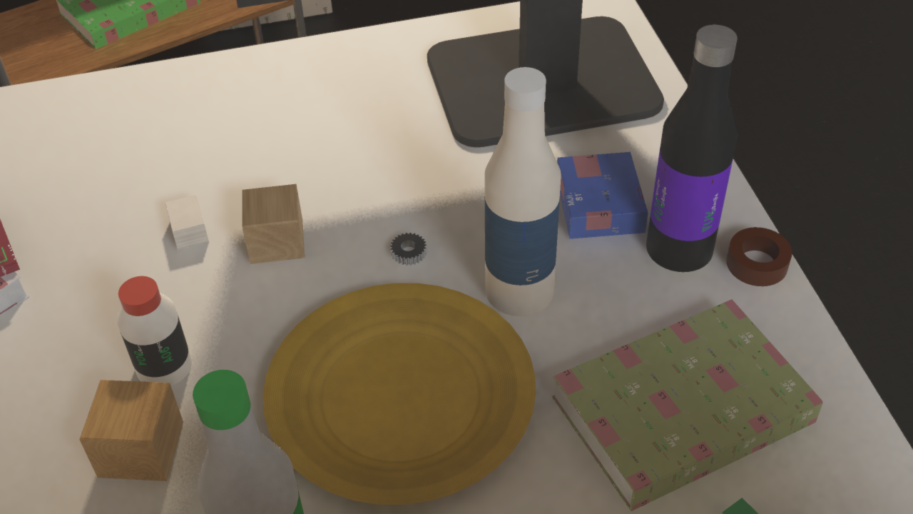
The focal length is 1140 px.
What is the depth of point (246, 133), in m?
1.145
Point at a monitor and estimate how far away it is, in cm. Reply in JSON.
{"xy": [553, 50], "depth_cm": 112.3}
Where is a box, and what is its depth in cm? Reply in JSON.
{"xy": [601, 195], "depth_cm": 103.2}
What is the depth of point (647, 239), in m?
1.019
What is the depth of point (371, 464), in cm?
86.9
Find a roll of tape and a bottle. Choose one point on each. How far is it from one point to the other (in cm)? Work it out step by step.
Roll of tape: pixel (755, 268), depth: about 97.9 cm
Bottle: pixel (695, 159), depth: about 90.7 cm
Gap in the image plane: about 11.0 cm
Depth gap = 97.9 - 90.7 = 7.2 cm
Total distance = sqrt(gap in the image plane^2 + depth gap^2) = sqrt(11.0^2 + 7.2^2) = 13.1 cm
